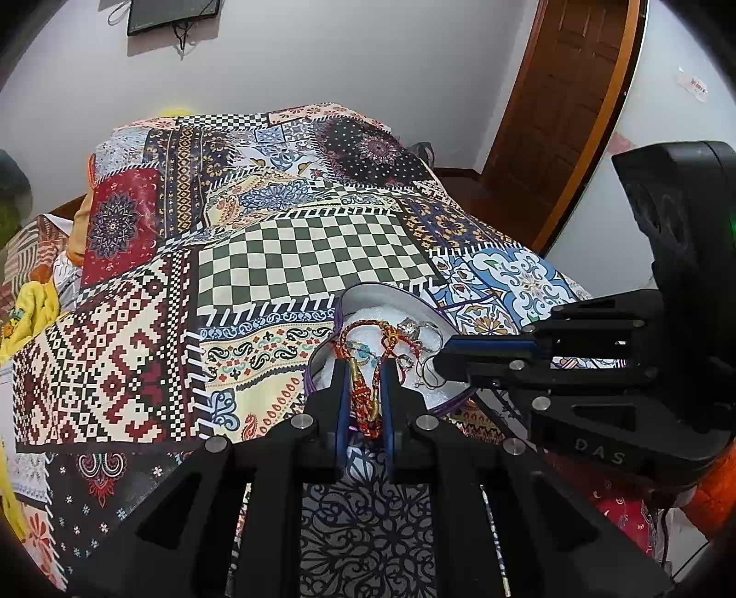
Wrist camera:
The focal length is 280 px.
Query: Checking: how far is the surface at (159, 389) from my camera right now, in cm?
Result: 14
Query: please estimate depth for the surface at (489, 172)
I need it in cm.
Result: 190
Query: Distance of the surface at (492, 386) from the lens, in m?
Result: 0.12
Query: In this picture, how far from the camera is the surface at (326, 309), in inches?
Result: 8
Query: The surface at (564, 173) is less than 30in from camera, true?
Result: no
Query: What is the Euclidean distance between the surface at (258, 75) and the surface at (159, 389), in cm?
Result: 135
